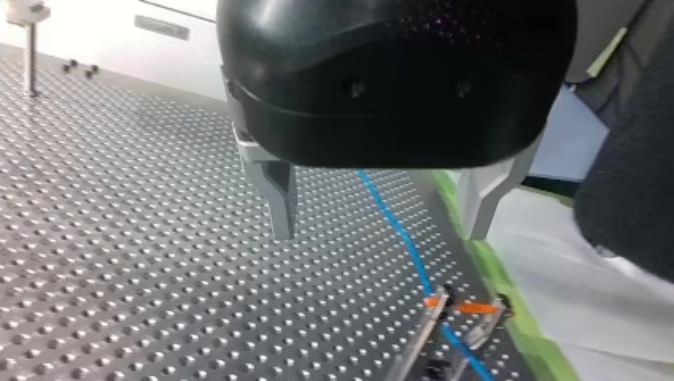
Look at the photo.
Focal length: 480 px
Operator: i need the depth for the spot at pixel (19, 92)
Use mm.
Robot: ~583mm
Operator: Is the spot at pixel (366, 262) at a shallower depth than the spot at pixel (643, 40)?
Robot: Yes
Operator: how far is it the spot at pixel (627, 88) to the spot at pixel (366, 262)
Use mm.
Robot: ~942mm
Operator: What depth does the camera see the spot at pixel (627, 88) at? Use mm.
Robot: ~1115mm
